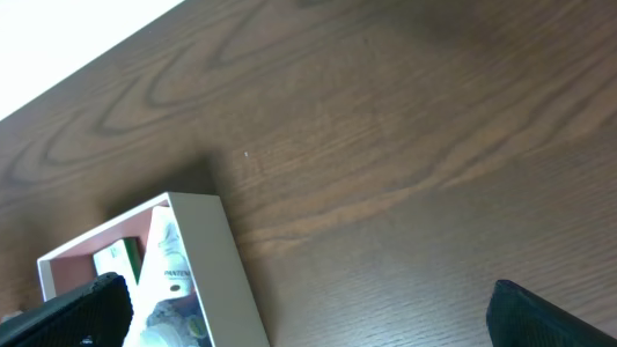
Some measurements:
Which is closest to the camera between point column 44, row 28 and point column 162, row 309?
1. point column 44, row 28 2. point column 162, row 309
2
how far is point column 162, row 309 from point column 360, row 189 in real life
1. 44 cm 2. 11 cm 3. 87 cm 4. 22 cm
4
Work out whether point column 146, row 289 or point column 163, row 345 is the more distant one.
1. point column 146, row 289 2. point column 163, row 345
1
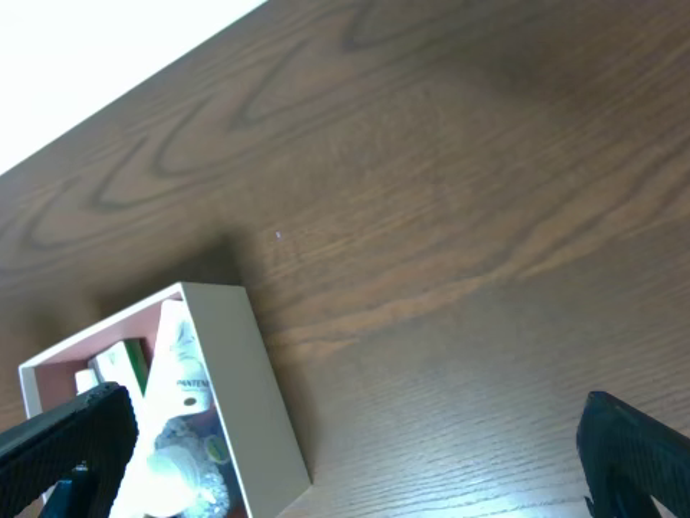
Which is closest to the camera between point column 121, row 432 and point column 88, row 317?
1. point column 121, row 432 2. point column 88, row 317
1
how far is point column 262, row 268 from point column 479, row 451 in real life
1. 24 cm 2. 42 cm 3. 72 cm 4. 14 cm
1
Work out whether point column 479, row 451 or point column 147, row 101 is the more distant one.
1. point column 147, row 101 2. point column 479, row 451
1
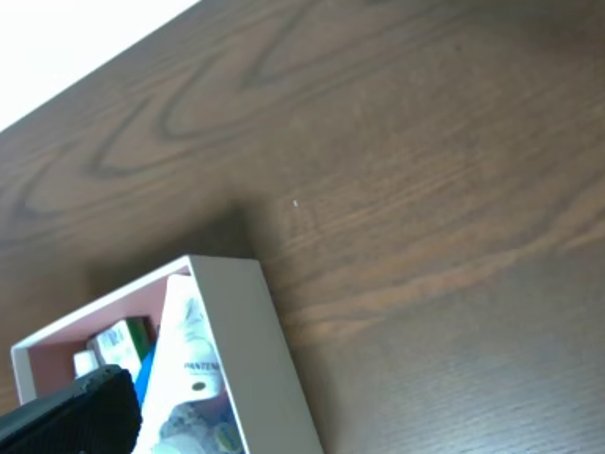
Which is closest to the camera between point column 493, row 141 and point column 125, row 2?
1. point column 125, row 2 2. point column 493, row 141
2
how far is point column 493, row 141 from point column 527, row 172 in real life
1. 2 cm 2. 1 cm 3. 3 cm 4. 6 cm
3
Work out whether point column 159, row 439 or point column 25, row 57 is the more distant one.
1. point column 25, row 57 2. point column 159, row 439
1
